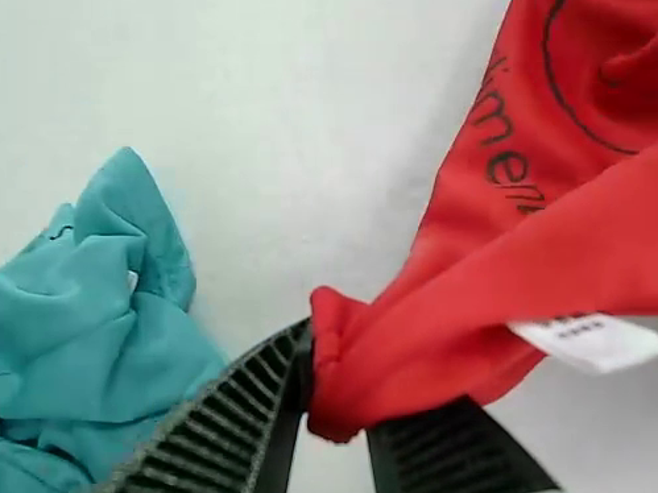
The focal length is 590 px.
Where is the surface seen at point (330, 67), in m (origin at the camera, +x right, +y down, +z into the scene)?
(0.001, -0.083, 0.280)

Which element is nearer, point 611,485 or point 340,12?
point 611,485

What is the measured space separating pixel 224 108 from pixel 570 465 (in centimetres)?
22.2

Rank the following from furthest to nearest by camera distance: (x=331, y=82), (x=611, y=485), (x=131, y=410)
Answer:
(x=331, y=82)
(x=131, y=410)
(x=611, y=485)

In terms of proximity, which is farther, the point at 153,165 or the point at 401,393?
the point at 153,165

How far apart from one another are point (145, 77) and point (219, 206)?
9.3 centimetres

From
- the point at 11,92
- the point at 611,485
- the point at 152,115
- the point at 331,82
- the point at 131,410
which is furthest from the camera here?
the point at 11,92

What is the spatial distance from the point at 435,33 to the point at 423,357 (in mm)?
192

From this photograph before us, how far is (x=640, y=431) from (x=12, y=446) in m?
0.240

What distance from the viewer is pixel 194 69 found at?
1.035 feet

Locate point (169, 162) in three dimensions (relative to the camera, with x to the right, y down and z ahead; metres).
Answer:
(-0.081, -0.043, 0.311)

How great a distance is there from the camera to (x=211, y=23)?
1.040 feet

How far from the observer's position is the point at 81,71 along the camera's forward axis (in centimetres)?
35.2

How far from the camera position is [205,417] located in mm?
100

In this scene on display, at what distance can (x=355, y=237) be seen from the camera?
0.258 m

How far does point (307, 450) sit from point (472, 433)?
0.546ft

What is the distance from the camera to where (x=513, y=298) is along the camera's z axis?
4.29 inches

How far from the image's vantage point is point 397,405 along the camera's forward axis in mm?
104

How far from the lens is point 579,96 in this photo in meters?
0.197

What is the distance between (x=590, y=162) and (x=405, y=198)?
0.084m

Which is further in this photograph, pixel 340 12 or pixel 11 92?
pixel 11 92

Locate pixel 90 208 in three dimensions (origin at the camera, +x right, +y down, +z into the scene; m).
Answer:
(-0.106, -0.017, 0.272)

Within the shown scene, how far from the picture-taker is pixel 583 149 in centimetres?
18.7
